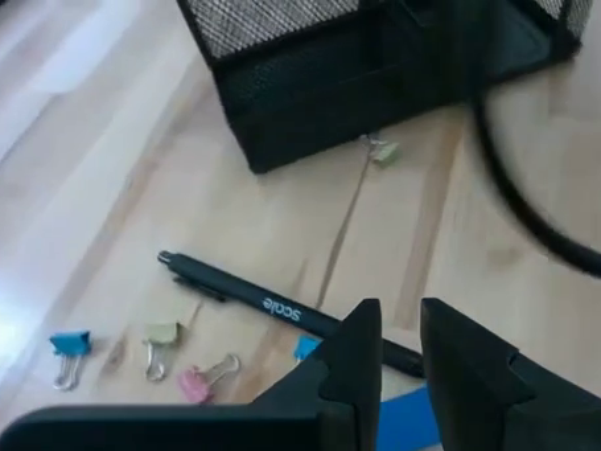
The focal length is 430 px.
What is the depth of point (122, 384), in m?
0.184
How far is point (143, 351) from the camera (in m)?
0.191
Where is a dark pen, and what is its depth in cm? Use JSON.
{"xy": [201, 277], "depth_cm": 19.8}
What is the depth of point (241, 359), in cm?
18.4
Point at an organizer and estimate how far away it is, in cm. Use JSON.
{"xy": [329, 68], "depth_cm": 26.9}
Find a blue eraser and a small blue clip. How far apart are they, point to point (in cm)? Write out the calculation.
Blue eraser: at (408, 434), depth ≈ 15.6 cm
Small blue clip: at (71, 343), depth ≈ 19.1 cm
Offset across the image ≈ 15.0 cm
Depth offset = 19.1 - 15.6 = 3.5 cm
Total distance = √(offset across the image² + depth offset²) = √(15.0² + 3.5²) = 15.4 cm
